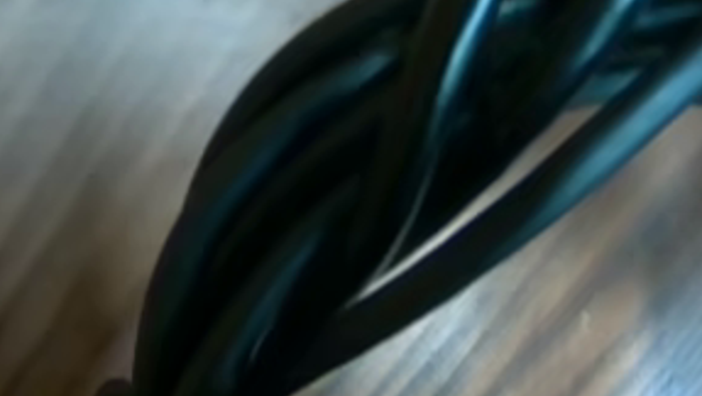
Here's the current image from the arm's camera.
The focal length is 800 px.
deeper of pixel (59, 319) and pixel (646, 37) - Pixel (59, 319).
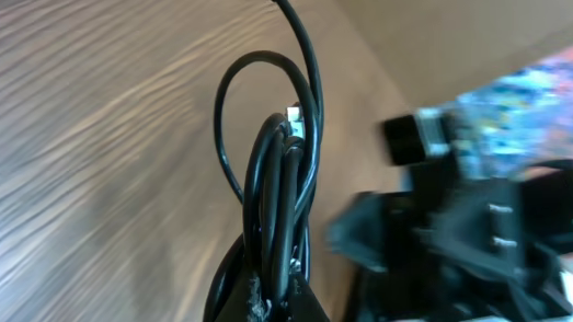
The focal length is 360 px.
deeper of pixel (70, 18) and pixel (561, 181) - Pixel (70, 18).
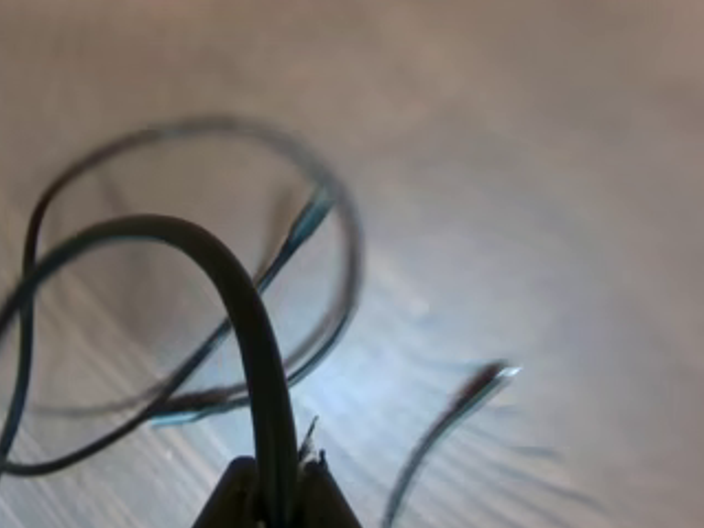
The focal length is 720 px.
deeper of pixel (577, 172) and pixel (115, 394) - Pixel (577, 172).
